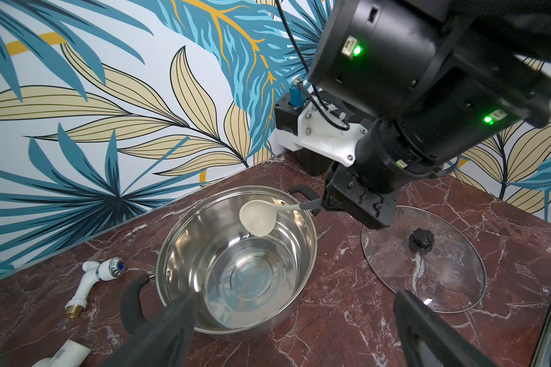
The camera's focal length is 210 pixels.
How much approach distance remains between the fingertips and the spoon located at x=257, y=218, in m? Looks like 0.285 meters.
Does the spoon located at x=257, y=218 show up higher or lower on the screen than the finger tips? In the photo, the spoon located at x=257, y=218 appears higher than the finger tips.
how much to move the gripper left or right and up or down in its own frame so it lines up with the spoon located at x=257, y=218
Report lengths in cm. The gripper should go 7.6 centimeters to the left and 16.7 centimeters down.
